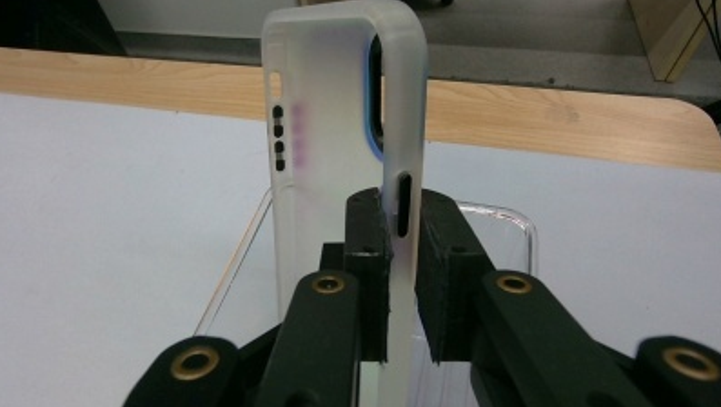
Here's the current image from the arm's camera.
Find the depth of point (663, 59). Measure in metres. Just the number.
1.218
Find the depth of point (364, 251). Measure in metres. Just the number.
0.075
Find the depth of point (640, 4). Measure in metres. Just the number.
1.415
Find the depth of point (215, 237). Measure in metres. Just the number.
0.233
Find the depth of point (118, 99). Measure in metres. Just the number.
0.369
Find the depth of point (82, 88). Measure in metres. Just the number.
0.387
